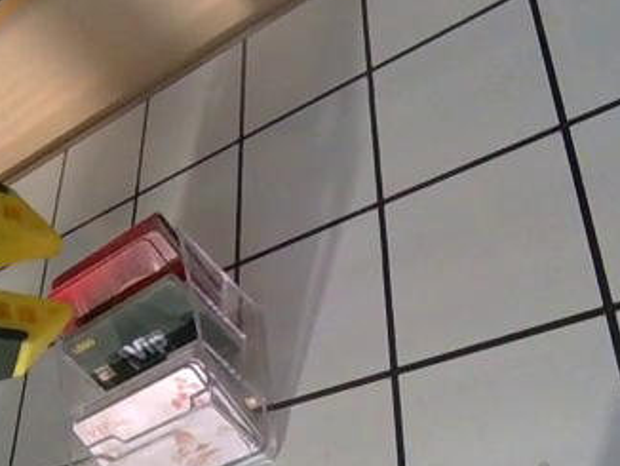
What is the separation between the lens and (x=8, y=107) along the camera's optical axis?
2.212 ft

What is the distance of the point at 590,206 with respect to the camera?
1.100ft

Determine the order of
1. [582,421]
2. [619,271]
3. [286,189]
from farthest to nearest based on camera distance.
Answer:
[286,189] → [619,271] → [582,421]

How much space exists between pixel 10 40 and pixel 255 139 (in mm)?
253

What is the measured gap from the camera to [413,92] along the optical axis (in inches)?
17.22

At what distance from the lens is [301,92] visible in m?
0.50

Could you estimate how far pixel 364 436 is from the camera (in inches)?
13.52

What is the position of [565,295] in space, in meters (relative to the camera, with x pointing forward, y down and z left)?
(0.321, 0.027, -0.109)

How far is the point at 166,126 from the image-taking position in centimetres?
58.0

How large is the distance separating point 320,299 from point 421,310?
0.06 m

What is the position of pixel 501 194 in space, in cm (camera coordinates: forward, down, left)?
(36.7, -1.7, -9.1)

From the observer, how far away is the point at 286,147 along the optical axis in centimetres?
48.1

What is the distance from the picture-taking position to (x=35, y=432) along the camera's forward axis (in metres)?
0.49

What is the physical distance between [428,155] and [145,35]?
0.31 m

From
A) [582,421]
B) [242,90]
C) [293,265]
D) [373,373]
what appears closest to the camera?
[582,421]

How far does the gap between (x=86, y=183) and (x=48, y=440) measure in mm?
219

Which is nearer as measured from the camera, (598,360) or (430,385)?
(598,360)

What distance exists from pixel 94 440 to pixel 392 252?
0.19 m

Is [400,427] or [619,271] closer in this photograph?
[619,271]

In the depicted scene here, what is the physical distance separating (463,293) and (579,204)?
0.06 meters

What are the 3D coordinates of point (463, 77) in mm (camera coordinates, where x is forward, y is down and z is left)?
(421, -83, -82)

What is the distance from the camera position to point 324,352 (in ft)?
1.25

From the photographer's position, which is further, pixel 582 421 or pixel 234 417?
pixel 234 417
